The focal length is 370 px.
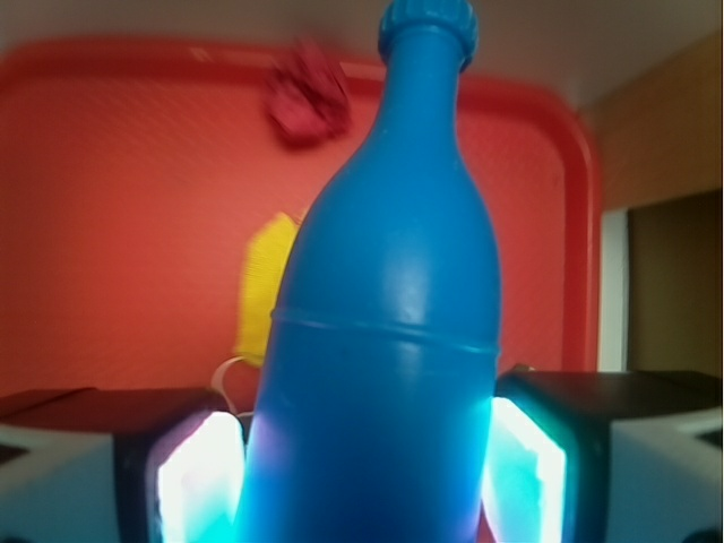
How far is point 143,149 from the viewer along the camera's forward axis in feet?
0.676

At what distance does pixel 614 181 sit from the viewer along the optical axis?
227 millimetres

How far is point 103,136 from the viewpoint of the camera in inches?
7.97

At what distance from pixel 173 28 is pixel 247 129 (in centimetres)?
6.3

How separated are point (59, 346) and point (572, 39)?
329mm

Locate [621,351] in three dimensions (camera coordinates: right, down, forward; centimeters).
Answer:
(20.6, 5.5, 26.4)

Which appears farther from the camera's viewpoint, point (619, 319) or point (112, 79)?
point (619, 319)

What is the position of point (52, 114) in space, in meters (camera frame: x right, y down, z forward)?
(-0.166, -0.093, 0.197)

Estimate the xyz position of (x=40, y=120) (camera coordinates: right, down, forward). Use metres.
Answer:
(-0.173, -0.089, 0.196)

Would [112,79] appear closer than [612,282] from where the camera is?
Yes

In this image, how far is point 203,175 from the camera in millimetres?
212

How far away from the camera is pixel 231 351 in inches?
8.40

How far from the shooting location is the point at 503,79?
22.6 cm

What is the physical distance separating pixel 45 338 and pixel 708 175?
364 mm

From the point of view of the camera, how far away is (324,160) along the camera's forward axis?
223mm

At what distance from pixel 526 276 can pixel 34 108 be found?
0.318 metres

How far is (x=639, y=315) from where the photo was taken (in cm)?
25.7

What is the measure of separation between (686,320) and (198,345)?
306 millimetres

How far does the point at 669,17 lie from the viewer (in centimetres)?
15.7

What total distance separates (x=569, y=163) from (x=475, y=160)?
6.8 cm
